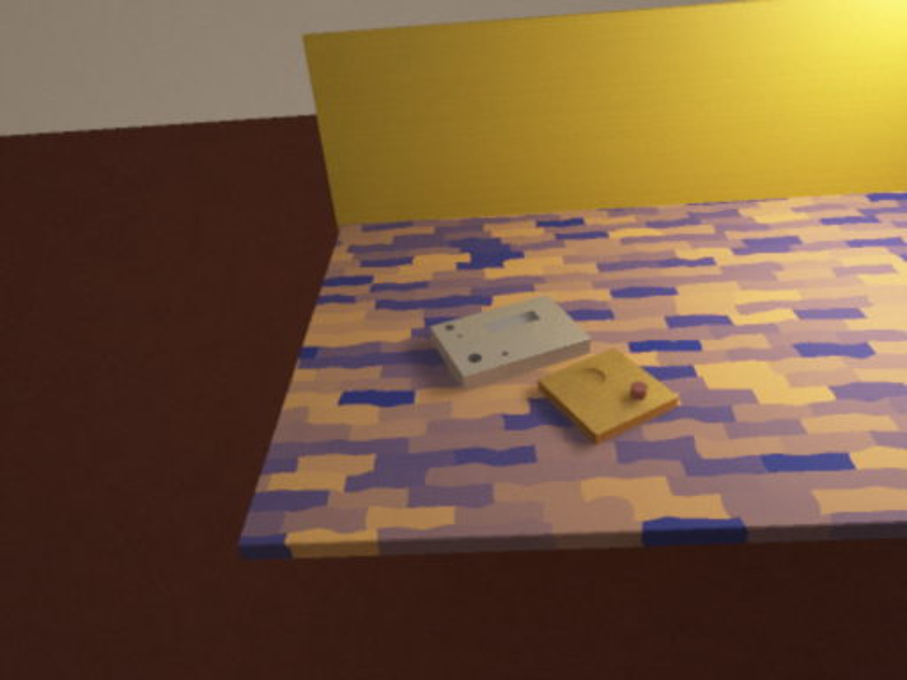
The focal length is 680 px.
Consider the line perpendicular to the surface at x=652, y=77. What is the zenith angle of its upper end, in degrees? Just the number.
90
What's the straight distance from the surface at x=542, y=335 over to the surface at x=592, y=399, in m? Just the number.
0.155
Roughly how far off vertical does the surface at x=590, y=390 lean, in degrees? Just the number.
83
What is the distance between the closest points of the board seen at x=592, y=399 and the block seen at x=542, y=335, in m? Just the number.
0.028
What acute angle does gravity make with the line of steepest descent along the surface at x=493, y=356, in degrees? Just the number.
88
